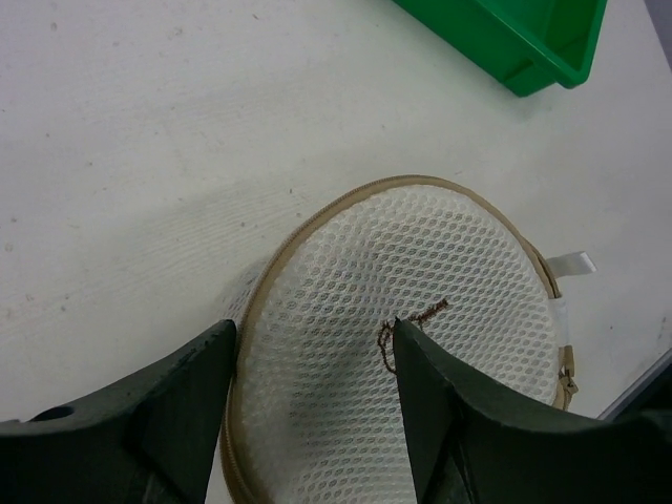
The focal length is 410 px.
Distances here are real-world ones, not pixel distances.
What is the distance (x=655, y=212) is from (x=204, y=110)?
1.666ft

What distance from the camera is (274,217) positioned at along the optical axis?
0.972ft

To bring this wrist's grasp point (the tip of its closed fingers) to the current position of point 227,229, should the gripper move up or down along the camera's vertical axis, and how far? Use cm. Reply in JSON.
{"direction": "up", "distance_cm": 4.2}

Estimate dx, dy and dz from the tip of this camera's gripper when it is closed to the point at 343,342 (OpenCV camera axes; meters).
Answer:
(0.009, 0.007, 0.001)

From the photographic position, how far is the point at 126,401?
75mm

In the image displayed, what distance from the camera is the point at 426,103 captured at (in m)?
0.36

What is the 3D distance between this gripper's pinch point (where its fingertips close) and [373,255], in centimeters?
3.2

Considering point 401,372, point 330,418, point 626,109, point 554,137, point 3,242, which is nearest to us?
point 401,372

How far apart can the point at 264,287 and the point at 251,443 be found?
5.2cm

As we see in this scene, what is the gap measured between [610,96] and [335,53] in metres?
0.35

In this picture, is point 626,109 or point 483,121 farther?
point 626,109

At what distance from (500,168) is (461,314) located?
0.856ft

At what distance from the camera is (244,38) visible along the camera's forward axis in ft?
1.00

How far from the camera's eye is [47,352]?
23.3 centimetres

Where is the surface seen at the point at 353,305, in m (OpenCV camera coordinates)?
(0.004, 0.018, 0.151)

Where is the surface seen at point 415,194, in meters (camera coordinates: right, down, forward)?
(0.029, -0.024, 0.165)

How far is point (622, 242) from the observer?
44.8 centimetres

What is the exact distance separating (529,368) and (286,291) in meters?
0.12

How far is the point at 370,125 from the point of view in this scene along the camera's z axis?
338mm

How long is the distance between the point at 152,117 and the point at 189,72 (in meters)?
0.04

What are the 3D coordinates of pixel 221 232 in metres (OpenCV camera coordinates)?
(-0.083, -0.016, 0.280)

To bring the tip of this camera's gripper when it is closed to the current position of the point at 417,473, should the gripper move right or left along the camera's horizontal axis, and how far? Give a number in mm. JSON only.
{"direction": "right", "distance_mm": 28}

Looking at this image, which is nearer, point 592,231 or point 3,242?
point 3,242

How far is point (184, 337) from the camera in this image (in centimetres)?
26.2

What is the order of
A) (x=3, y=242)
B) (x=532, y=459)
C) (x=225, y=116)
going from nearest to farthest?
(x=532, y=459) < (x=3, y=242) < (x=225, y=116)

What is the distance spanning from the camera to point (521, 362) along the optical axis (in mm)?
183

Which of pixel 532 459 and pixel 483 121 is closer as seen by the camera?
pixel 532 459
